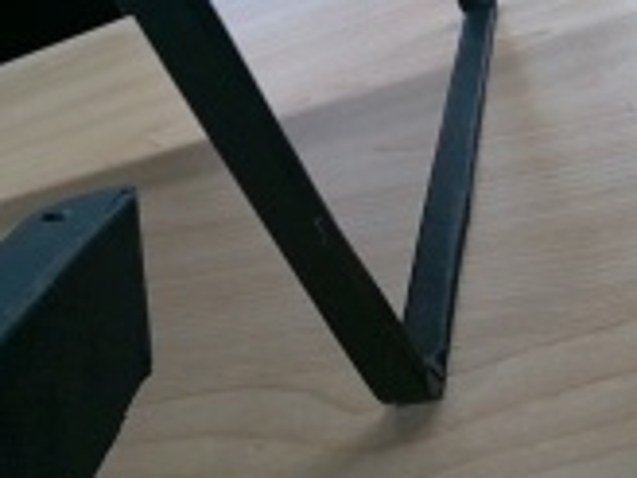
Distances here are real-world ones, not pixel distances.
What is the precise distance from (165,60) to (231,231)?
0.490ft

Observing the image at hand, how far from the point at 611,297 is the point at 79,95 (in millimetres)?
378

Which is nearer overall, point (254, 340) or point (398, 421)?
point (398, 421)

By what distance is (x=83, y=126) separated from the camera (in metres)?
0.44

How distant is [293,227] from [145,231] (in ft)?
0.56

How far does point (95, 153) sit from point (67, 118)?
0.07 m

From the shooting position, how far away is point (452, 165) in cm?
24.2

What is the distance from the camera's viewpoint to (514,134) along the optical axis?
0.812ft

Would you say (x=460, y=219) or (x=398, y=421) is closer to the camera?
(x=398, y=421)

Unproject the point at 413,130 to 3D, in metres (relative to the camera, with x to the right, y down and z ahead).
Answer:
(0.032, -0.036, 0.278)

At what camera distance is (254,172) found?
14.5cm

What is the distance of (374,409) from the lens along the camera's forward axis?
18.7 centimetres

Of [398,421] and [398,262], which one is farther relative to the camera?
[398,262]

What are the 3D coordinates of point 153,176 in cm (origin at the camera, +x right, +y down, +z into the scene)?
(-6.5, -2.5, 34.4)

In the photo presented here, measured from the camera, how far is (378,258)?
231mm

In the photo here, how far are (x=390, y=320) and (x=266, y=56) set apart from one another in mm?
259

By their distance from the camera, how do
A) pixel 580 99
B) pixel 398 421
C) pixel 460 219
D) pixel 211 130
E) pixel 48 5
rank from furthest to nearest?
pixel 48 5 → pixel 580 99 → pixel 460 219 → pixel 398 421 → pixel 211 130

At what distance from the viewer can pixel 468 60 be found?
0.953 feet

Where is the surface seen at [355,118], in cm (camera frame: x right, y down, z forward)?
(1.4, -4.4, 30.5)

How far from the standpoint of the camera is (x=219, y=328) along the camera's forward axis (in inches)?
9.42

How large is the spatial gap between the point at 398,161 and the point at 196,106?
0.14 m

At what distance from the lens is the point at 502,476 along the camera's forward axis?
15.8 cm

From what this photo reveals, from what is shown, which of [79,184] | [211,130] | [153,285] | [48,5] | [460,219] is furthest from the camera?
[48,5]
